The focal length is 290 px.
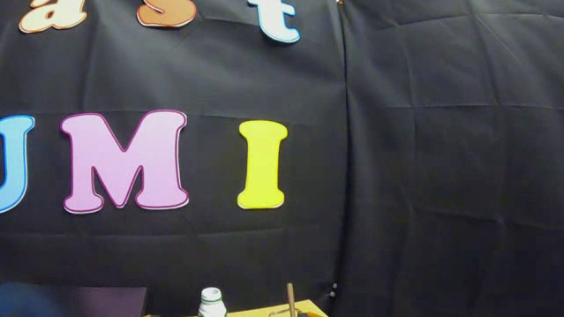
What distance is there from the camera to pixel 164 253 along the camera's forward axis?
2.435ft

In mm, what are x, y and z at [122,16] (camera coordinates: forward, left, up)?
(737, 482, 565)

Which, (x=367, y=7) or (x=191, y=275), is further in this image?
(x=367, y=7)

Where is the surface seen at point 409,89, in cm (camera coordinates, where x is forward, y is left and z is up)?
(93.7, -45.6, 29.0)

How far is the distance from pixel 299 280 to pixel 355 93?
2.798ft

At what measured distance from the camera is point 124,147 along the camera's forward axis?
0.72m

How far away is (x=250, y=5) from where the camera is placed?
0.98 m

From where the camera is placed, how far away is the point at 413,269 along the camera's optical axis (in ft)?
2.73

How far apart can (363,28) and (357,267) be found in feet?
3.66

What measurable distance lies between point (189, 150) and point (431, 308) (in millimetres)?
970

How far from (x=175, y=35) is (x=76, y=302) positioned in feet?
2.93

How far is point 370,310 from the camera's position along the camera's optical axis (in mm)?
918

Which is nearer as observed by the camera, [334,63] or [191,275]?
[191,275]

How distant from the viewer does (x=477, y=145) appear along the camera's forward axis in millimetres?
728

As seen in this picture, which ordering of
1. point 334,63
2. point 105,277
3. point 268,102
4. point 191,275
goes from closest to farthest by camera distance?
point 105,277
point 191,275
point 268,102
point 334,63

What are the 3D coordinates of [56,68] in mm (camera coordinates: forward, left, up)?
(625, 637, 343)

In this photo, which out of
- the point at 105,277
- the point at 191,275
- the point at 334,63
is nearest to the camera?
the point at 105,277

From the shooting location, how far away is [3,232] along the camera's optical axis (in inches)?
19.71

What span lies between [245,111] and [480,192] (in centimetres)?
78.4

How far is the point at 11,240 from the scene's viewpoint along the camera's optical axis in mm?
511

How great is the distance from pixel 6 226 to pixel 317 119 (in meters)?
1.11

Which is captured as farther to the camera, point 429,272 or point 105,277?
point 429,272

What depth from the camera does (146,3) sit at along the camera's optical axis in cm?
78.2
